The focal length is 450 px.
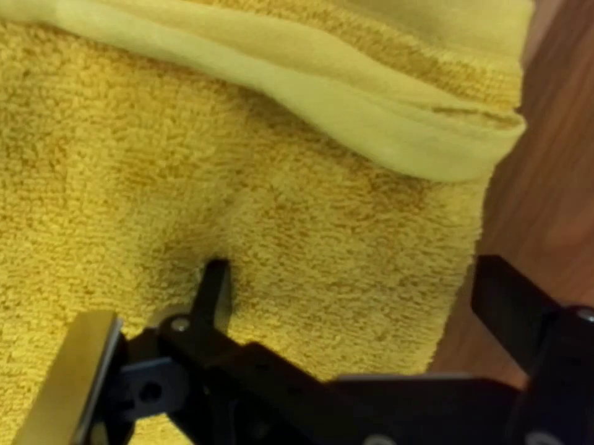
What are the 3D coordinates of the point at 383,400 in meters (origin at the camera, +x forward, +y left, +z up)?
(0.090, -0.017, -0.035)

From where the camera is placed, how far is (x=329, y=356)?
17.1 centimetres

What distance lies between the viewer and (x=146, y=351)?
0.109 m

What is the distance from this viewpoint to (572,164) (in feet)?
0.577

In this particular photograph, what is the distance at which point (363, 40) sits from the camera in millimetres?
133

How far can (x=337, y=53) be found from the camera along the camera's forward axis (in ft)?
0.425

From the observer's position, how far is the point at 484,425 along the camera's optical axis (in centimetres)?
8.5

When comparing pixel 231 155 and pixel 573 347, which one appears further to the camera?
pixel 231 155

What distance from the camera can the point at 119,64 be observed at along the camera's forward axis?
0.417 feet

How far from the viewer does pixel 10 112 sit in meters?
0.127

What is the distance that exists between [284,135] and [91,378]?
0.087m

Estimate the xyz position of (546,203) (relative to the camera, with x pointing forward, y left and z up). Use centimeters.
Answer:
(18.1, -9.7, 0.8)

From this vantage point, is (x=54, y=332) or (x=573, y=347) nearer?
(x=573, y=347)

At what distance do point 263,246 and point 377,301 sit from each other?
4.7cm

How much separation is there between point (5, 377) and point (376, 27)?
172mm

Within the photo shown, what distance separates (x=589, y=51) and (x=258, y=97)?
0.115 metres
